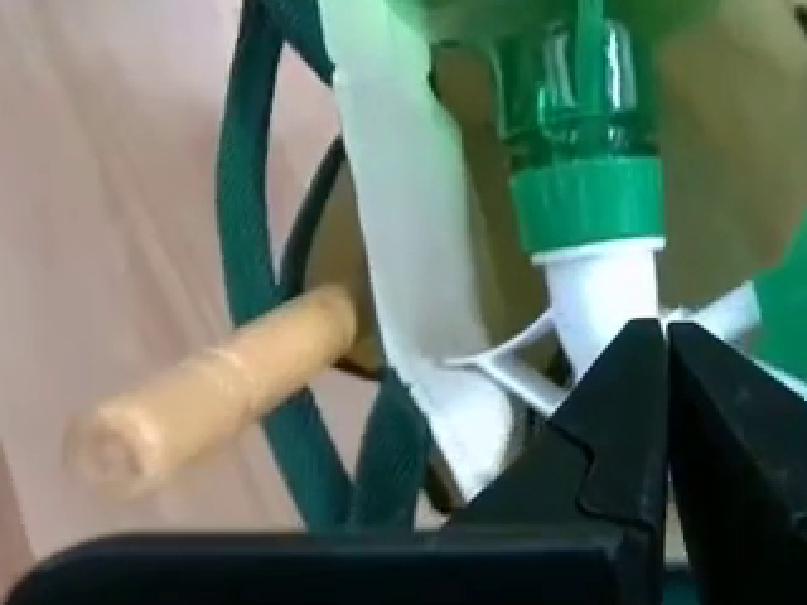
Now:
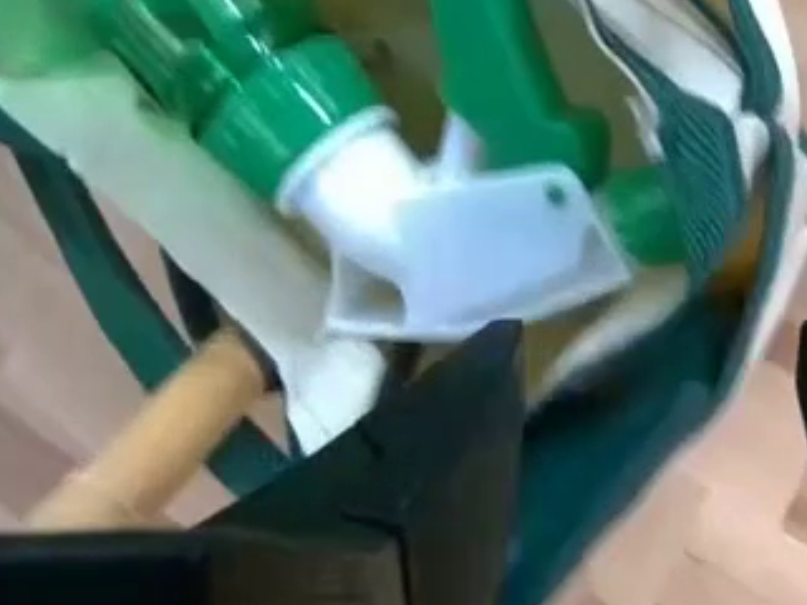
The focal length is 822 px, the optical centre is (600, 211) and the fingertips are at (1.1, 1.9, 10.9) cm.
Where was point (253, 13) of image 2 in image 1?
[625, 110]
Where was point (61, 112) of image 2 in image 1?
[367, 41]
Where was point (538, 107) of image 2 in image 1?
out of view
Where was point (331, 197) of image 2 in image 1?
[590, 281]
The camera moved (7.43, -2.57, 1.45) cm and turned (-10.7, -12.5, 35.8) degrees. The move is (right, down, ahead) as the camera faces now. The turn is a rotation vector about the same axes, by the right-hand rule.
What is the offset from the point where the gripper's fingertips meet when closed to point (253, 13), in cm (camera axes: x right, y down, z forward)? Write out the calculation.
Same point in image 1: (625, 110)
Lens distortion: small
Without the rotation = (625, 110) rotated by (10.7, 12.5, -35.8) degrees = (684, -98)
Shift in x = 684 - 253 = 431 px
Pixels from centre = 684 - 600 = 84 px
Depth = (focal length * move right - pixels from centre * move ahead) / shift = (822 * 7.43 - 84 * 1.45) / 431 = (6107.46 - 121.8) / 431 = 5985.66 / 431 = 13.9 cm
Right of the camera = (x - centre x) * depth / focal length = (253 - 600) * 13.9 / 822 = -5.9 cm
Down from the camera = (y - centre y) * depth / focal length = (13 - 211) * 13.9 / 822 = -3.3 cm
Offset = (right, down, depth) - fingertips = (-5.9, -3.3, 13.9) - (1.1, 1.9, 10.9) = (-7.0, -5.2, 3.0) cm
Would the fingertips close on that exact spot? no
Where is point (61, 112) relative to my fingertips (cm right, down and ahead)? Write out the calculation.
Same point in image 1: (367, 41)
Lens distortion: small
Without the rotation = (367, 41) rotated by (10.7, 12.5, -35.8) degrees = (436, 12)
Shift in x = 436 - 61 = 375 px
Pixels from centre = 436 - 600 = -164 px
Depth = (focal length * move right - pixels from centre * move ahead) / shift = (822 * 7.43 - (-164) * 1.45) / 375 = (6107.46 - (-237.8)) / 375 = 6345.26 / 375 = 16.9 cm
Right of the camera = (x - centre x) * depth / focal length = (61 - 600) * 16.9 / 822 = -11.1 cm
Down from the camera = (y - centre y) * depth / focal length = (112 - 211) * 16.9 / 822 = -2.0 cm
Offset = (right, down, depth) - fingertips = (-11.1, -2.0, 16.9) - (1.1, 1.9, 10.9) = (-12.2, -3.9, 6.0) cm
Would the fingertips close on that exact spot? no
